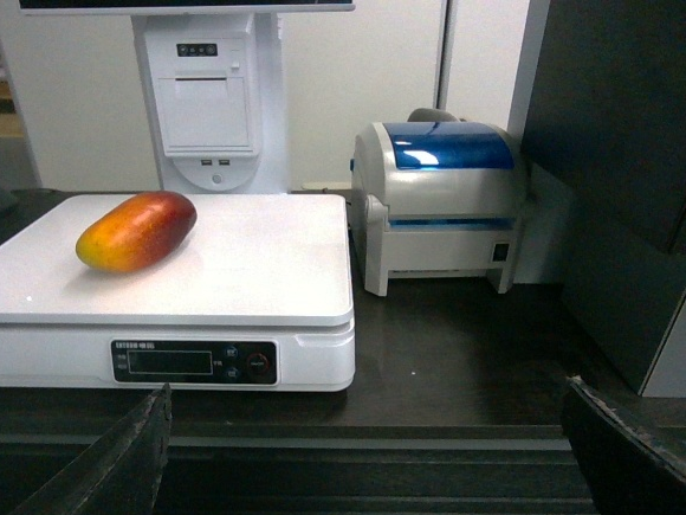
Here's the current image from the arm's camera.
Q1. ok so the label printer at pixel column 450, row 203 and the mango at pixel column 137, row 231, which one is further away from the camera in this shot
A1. the label printer

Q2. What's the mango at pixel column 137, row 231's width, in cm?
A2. 5.8 centimetres

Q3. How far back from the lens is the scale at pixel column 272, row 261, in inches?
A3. 17.7 inches

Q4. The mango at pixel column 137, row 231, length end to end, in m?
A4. 0.110 metres

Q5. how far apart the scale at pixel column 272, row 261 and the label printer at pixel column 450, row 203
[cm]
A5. 20.1 centimetres

